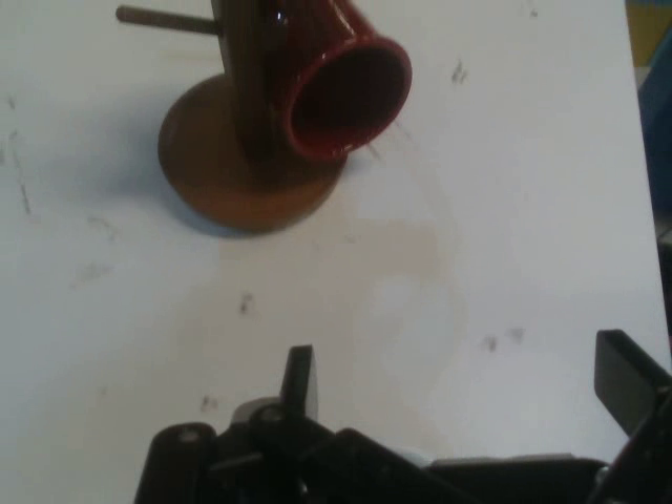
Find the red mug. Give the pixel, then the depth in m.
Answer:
[341,85], 0.485 m

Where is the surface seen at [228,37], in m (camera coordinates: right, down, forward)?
(-0.065, -0.129, 0.384)

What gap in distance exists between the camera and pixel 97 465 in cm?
40.9

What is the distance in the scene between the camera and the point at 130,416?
42.4 centimetres

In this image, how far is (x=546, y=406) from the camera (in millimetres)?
431

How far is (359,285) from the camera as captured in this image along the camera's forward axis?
1.540 ft

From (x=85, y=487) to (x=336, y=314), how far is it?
196mm

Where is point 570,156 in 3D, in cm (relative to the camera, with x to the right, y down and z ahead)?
(19.2, -7.8, 52.6)

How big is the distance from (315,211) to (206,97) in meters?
0.131

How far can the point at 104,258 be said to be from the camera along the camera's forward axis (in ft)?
1.562

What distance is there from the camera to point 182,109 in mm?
510

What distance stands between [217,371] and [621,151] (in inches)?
14.52

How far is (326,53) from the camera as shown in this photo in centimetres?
39.2

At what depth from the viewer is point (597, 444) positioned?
1.382 ft

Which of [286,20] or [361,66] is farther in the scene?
[361,66]

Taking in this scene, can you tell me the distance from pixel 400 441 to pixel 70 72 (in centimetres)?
41.5

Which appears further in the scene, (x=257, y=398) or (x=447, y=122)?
(x=447, y=122)

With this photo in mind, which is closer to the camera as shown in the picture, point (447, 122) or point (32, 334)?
point (32, 334)
